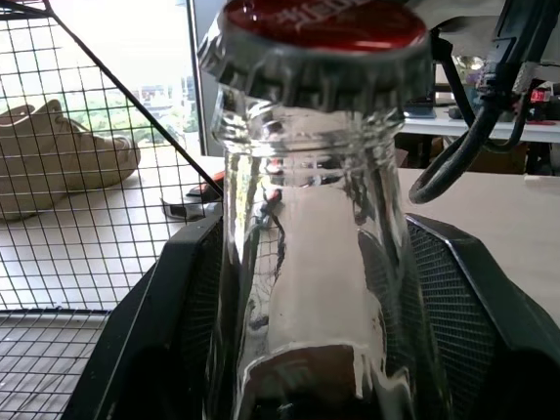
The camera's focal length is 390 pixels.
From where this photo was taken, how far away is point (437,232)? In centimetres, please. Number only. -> 8
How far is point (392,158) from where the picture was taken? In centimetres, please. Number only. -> 8
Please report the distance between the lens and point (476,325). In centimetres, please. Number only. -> 6
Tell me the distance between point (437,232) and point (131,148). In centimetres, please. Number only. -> 58
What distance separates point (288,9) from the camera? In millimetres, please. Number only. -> 68
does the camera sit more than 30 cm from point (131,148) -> Yes.
